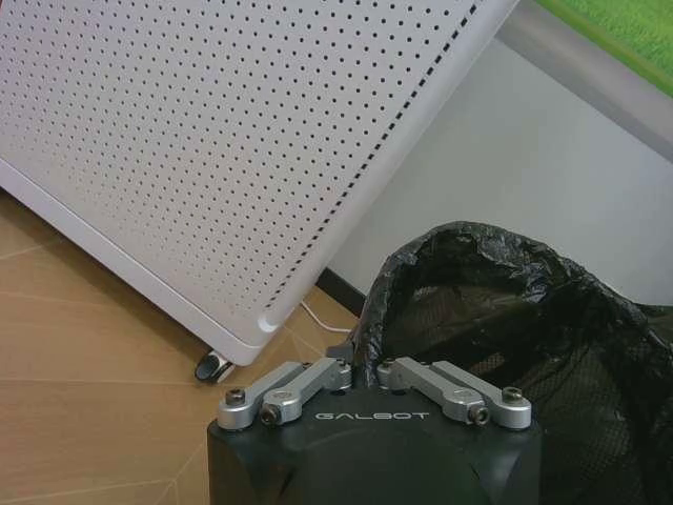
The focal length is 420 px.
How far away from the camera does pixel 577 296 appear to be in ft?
0.86

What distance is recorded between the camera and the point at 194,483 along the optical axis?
1.654 ft

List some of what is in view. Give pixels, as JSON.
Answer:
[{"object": "black bag", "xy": [505, 337]}]

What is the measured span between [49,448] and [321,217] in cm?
40.1

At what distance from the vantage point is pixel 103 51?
1.781ft

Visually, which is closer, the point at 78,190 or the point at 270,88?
the point at 270,88

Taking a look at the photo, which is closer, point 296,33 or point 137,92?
point 296,33

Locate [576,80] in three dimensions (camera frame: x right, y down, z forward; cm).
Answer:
(43.9, -32.8, 75.7)

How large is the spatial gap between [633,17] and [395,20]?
0.52 m

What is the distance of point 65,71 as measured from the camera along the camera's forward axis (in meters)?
0.57

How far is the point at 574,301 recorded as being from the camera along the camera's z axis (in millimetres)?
264

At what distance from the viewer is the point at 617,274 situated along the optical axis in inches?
34.08

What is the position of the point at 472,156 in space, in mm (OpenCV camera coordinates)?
(276, -210, 851)

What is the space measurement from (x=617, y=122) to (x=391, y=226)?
1.558ft

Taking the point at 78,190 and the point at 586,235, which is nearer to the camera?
the point at 78,190

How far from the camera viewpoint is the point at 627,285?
2.864ft

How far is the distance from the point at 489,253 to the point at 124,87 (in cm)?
53.4

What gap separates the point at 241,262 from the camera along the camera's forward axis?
0.59 meters
